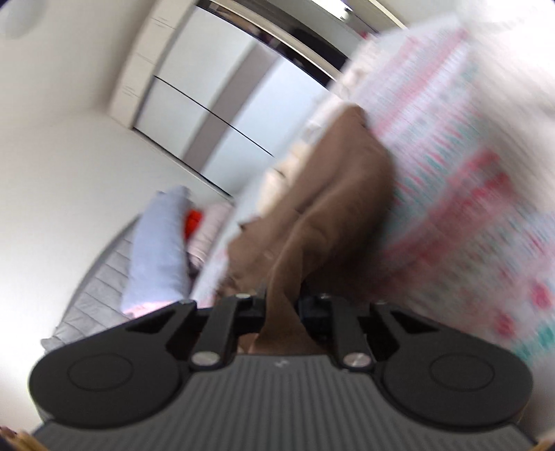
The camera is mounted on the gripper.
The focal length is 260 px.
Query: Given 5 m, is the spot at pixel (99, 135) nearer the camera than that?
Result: Yes
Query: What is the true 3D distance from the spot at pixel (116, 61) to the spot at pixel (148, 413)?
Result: Close to 3328 mm.
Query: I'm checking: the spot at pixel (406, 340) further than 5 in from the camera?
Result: No
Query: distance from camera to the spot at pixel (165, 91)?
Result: Around 2224 mm.
